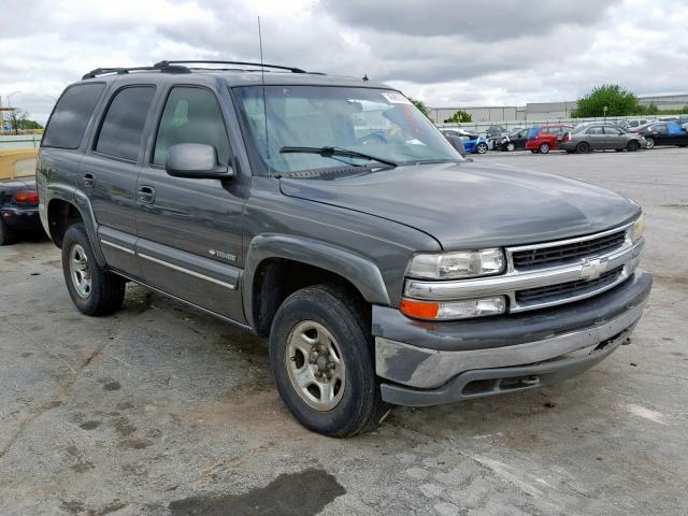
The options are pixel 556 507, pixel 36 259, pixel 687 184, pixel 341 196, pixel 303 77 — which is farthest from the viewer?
pixel 687 184

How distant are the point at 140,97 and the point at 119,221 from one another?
2.97ft

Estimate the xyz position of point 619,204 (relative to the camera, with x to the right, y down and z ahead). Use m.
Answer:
(1.49, -0.29, 3.73)

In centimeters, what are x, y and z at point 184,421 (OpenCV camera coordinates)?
(-88, 91, 383)

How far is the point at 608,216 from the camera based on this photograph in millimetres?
3516

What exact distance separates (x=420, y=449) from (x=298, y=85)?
2.34m

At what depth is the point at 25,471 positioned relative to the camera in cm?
330

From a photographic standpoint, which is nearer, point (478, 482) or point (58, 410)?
point (478, 482)

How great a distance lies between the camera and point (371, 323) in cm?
321

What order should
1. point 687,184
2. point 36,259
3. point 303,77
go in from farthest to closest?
1. point 687,184
2. point 36,259
3. point 303,77

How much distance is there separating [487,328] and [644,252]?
5.66 metres

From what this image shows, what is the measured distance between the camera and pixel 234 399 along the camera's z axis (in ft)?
13.5

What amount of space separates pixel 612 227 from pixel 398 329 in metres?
1.30

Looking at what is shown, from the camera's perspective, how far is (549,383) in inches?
129

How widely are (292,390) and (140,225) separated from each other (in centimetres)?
177

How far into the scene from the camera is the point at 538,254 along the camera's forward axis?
314 cm

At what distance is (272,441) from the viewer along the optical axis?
3561mm

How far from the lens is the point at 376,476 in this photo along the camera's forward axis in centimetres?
319

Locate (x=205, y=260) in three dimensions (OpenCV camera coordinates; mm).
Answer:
(-831, 16, 4164)

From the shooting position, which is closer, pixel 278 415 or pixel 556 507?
pixel 556 507

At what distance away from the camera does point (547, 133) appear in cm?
3538

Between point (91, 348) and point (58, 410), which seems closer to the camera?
point (58, 410)

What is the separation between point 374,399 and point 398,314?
19.9 inches
